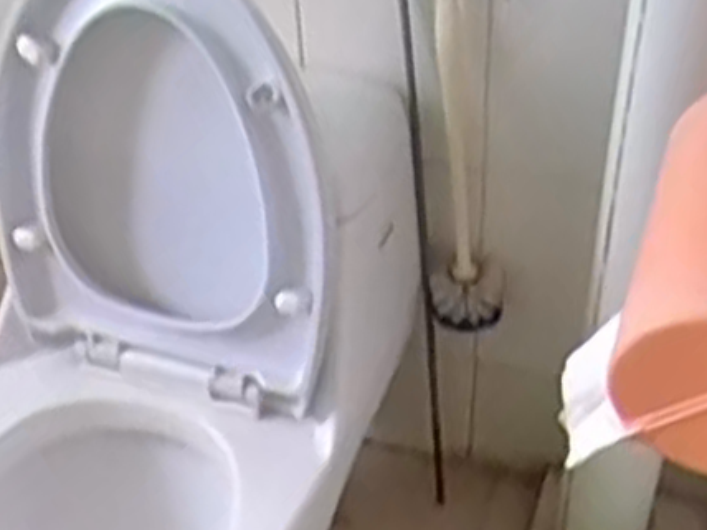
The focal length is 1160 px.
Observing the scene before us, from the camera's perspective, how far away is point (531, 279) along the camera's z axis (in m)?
1.326

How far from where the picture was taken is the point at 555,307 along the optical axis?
1329mm

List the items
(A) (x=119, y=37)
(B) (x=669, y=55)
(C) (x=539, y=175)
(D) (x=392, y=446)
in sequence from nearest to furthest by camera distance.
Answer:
(B) (x=669, y=55)
(A) (x=119, y=37)
(C) (x=539, y=175)
(D) (x=392, y=446)

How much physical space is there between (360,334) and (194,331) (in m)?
0.168

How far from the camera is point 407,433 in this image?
1548 mm

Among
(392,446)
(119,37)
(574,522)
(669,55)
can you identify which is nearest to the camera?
(669,55)

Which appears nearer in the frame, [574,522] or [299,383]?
[299,383]

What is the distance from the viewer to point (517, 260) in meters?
1.320

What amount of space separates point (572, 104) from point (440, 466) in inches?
23.16

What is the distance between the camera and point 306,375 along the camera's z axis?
44.33 inches

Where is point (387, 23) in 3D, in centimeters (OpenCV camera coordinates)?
(3.4, -24.1, 117.1)

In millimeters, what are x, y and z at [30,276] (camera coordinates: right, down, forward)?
(-330, 12, 1205)

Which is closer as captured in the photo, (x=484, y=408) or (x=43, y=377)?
(x=43, y=377)

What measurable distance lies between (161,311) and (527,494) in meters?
0.590

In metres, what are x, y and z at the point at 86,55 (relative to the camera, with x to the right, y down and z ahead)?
(-0.242, -0.190, 1.077)

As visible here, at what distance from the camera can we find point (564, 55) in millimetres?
1123

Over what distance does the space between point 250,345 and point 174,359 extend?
0.098m

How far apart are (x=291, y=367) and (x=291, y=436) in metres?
0.083

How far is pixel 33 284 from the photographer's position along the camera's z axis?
47.60 inches

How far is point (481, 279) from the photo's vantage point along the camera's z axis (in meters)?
1.360

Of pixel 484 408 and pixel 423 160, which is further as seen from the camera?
pixel 484 408

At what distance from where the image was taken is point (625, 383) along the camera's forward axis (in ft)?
2.240

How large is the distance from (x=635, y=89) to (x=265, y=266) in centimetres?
36.8
